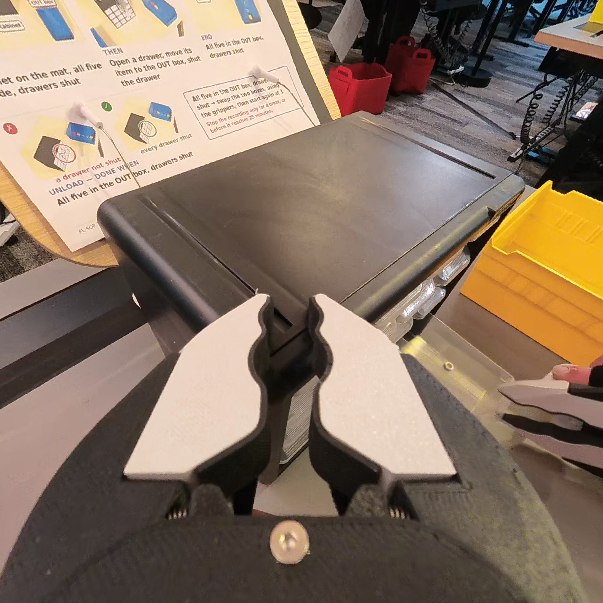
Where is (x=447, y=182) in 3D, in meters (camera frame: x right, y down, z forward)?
(0.101, -0.081, 0.228)

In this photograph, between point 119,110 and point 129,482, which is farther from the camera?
point 119,110

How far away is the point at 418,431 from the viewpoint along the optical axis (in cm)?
6.9

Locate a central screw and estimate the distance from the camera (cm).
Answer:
[289,542], 4.8 cm

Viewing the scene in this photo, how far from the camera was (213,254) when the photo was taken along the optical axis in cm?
15.9

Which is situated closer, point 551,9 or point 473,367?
point 473,367

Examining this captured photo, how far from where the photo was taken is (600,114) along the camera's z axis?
141.1cm

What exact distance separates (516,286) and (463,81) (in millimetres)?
4141

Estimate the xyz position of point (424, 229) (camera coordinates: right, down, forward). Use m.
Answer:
(0.073, -0.042, 0.192)

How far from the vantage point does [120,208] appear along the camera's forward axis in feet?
0.581

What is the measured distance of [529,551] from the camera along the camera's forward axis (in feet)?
0.162

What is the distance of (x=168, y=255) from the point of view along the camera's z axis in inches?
6.16

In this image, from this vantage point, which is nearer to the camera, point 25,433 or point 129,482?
point 129,482

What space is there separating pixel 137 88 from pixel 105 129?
4.5 cm

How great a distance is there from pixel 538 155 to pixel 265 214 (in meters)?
3.088

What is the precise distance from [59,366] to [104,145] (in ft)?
0.818

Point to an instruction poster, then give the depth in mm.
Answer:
[114, 76], 241 mm

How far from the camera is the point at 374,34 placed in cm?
285.2

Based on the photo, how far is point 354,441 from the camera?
6.6 cm
